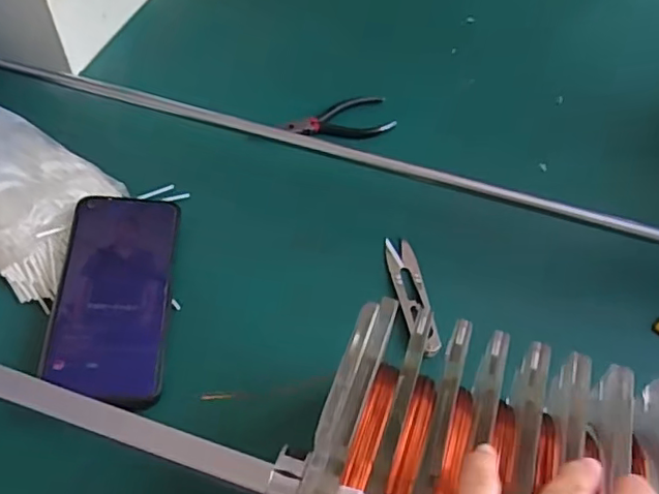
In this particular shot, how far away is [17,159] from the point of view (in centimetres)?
48.5

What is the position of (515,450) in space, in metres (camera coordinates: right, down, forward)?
(0.084, 0.092, 0.277)

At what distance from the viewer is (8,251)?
1.472ft

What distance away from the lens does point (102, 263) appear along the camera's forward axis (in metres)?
0.434

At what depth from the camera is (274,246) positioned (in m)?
0.503

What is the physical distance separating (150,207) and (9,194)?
106mm

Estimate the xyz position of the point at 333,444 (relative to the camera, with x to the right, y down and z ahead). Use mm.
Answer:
(2, 93, 288)

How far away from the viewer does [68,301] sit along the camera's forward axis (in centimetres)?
41.5

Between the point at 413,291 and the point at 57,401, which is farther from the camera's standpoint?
the point at 413,291

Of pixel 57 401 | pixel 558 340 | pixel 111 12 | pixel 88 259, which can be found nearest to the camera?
pixel 57 401

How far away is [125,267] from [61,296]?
0.046m

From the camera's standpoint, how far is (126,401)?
382 millimetres

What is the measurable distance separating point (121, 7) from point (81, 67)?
87 millimetres

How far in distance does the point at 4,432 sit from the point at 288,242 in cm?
24.5

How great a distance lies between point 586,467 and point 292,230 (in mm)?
321

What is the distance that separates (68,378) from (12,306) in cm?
9.0

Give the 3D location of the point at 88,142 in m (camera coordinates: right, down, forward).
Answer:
(-0.213, -0.093, 0.539)

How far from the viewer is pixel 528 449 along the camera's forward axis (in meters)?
0.275

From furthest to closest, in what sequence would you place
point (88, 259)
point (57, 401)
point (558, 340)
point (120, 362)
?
point (558, 340)
point (88, 259)
point (120, 362)
point (57, 401)

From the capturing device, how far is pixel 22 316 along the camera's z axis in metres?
0.435

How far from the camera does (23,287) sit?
44.1 centimetres

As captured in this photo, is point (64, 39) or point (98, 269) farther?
point (64, 39)

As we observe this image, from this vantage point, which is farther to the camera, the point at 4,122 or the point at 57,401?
the point at 4,122
